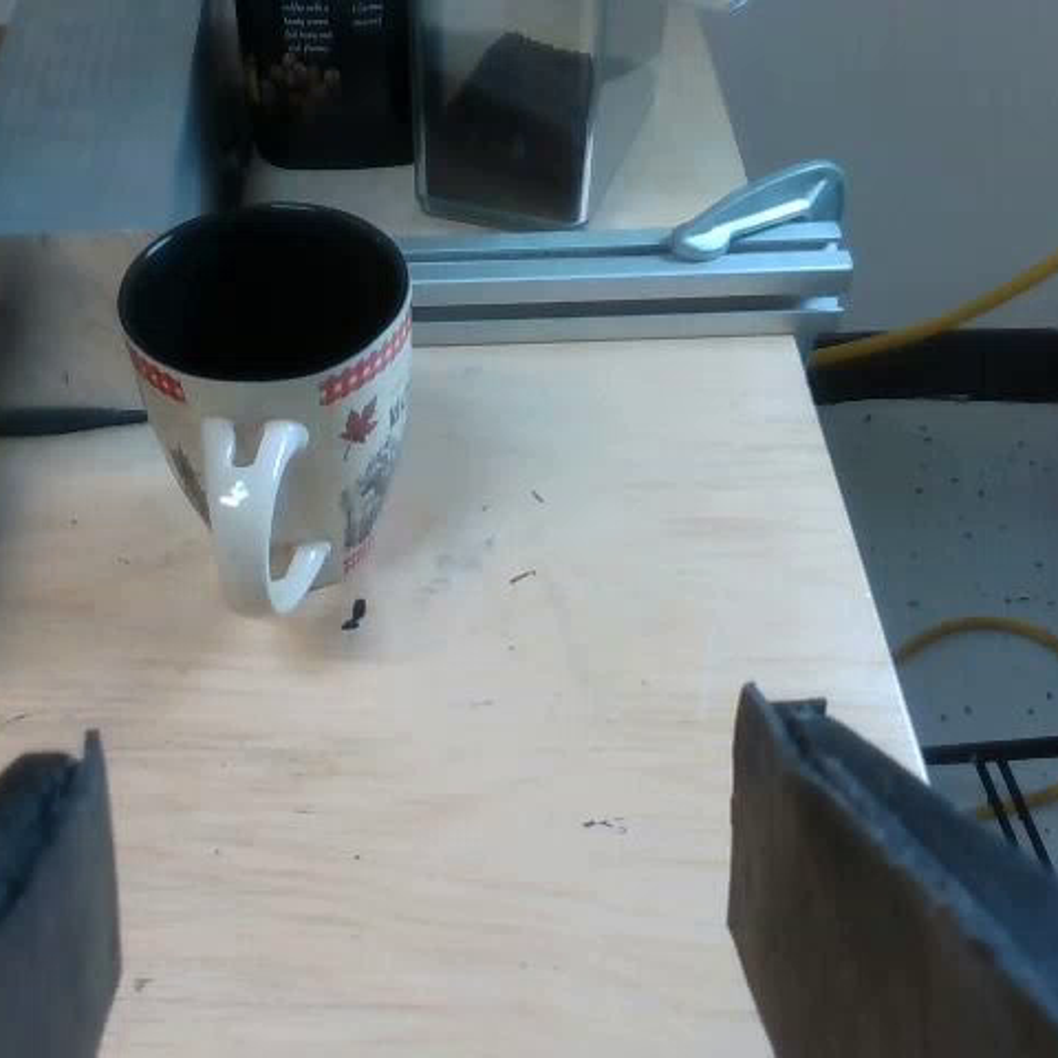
**Tapping the white mug on its right side as the camera sees it: will that move the white mug away from the metal block at <82, 155>?
A) yes
B) no**
B

**Trimming a strip off just one side edge, which side, left or right, would you crop to cut out the white mug but keep the metal block at <82, 155>?
A) right
B) left**
A

**A curtain is raised over the photo from its bottom edge. Which of the white mug or the metal block at <82, 155> gets covered first?
A) the white mug
B) the metal block**
A

**If this photo were flipped upside down, would the metal block at <82, 155> appear below the white mug?
A) no
B) yes**
B

